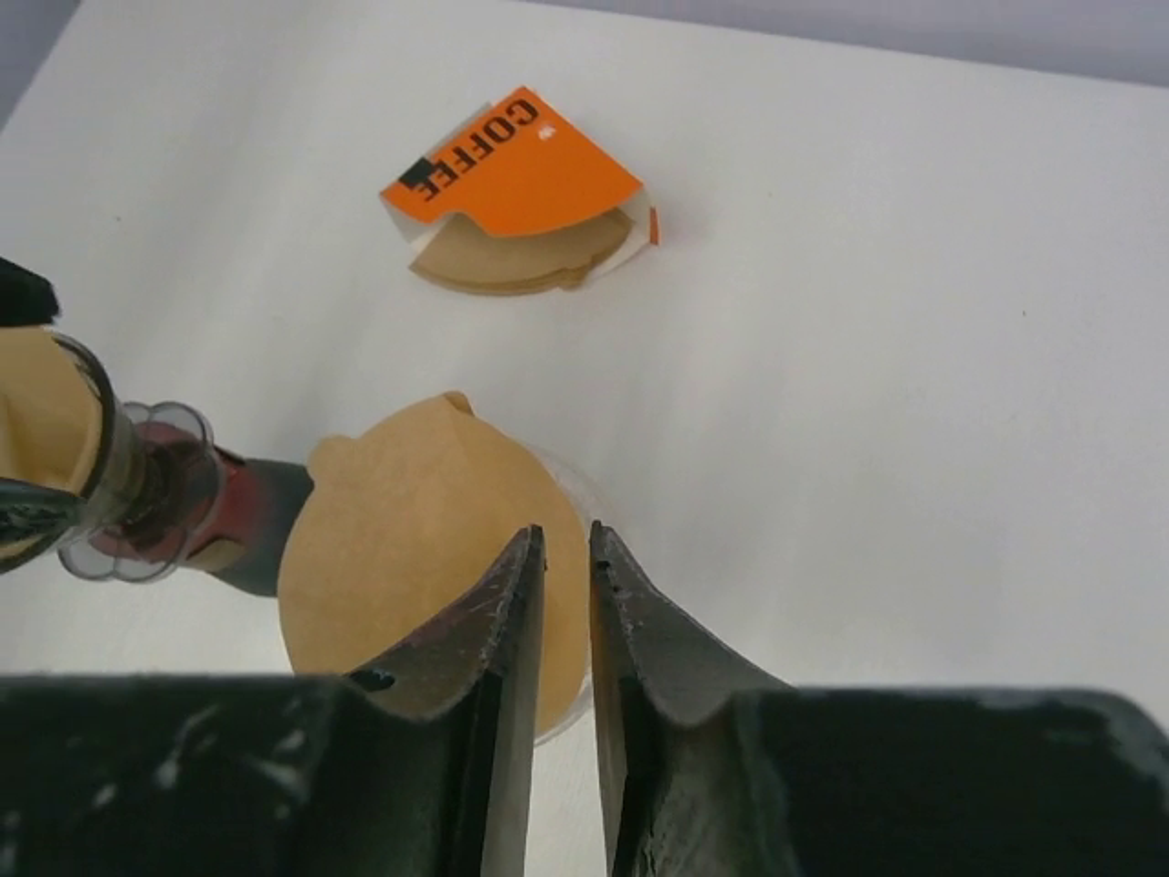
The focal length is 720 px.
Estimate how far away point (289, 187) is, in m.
0.572
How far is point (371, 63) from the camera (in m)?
0.593
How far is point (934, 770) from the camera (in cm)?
3.1
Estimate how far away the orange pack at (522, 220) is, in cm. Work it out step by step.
Actual size ≈ 12.8 cm
Opposite edges: (464, 126), (565, 288)
Size in pixels = √((565 − 464)² + (288 − 126)²) = 191 px
Depth = focal length × actual size / size in pixels = 720 × 12.8 / 191 = 48.3 cm
